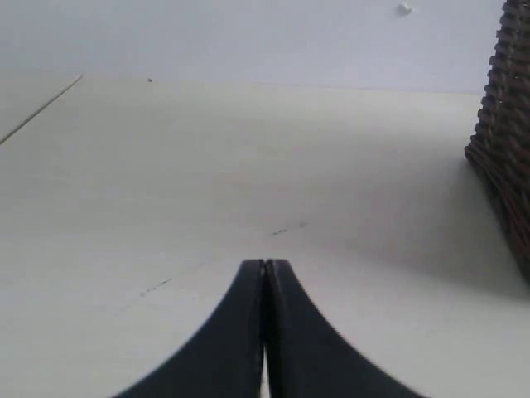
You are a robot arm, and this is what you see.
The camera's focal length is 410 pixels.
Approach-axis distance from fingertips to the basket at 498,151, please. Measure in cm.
30.4 cm

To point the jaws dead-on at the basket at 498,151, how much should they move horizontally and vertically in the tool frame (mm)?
238 mm to the right, then 48 mm down

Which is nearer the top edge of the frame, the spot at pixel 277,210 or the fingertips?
the spot at pixel 277,210

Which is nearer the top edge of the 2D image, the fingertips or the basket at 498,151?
the basket at 498,151

